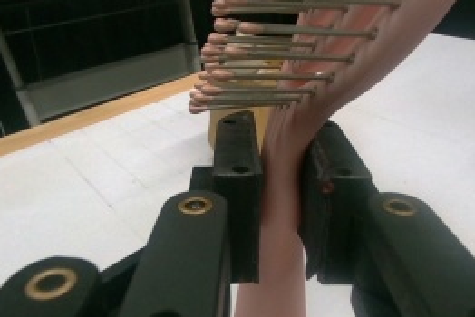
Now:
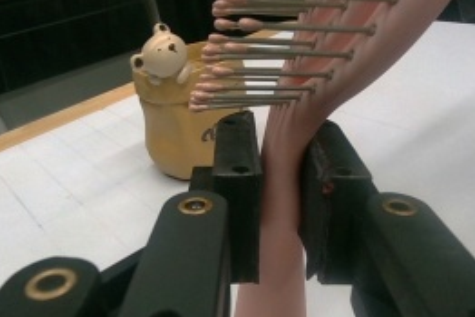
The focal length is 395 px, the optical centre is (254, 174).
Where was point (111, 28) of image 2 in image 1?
[144, 25]
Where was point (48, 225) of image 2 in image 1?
[117, 205]
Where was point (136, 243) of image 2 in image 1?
hidden
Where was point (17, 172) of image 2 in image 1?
[81, 155]
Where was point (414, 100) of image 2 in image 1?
[462, 115]
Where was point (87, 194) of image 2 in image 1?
[152, 180]
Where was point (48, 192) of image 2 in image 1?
[113, 176]
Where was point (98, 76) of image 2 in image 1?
[128, 72]
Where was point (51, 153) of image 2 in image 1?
[112, 139]
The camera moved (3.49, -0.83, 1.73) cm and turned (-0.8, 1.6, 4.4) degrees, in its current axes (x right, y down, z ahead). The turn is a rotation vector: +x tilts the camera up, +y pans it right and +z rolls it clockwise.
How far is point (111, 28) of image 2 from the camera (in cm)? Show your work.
Same point in image 1: (144, 25)
Lens distortion: small
Without the rotation = (144, 25) rotated by (0.8, -1.6, -4.4) degrees = (120, 27)
Disparity in x = 120 - 111 = 9 px, too small to triangulate
Estimated depth ≈ 167.4 cm
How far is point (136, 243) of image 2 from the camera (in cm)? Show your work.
Same point in image 1: hidden, so can't triangulate
Estimated depth ≈ 23.9 cm
